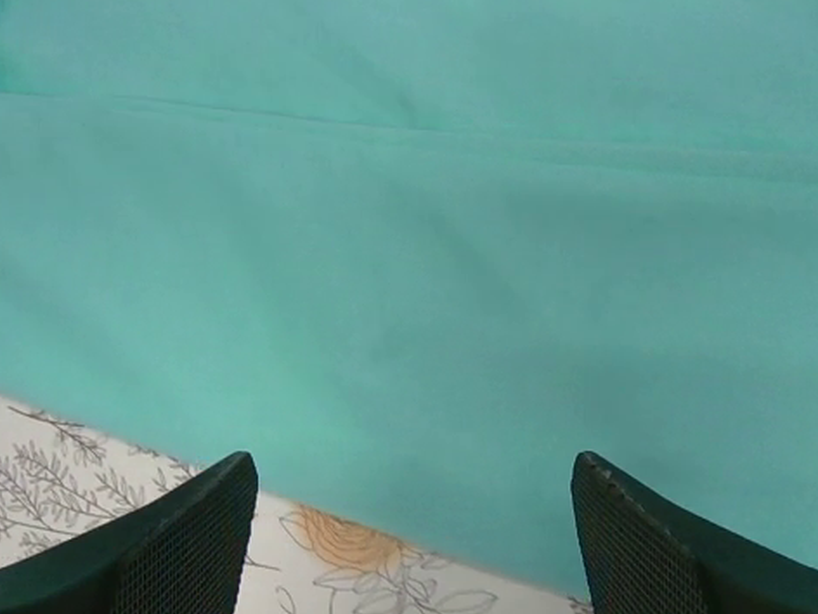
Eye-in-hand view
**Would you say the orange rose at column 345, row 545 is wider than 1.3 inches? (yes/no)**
no

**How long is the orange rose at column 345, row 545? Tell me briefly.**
Around 1.4 inches, longest side.

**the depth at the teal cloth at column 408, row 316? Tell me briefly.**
8.7 inches.

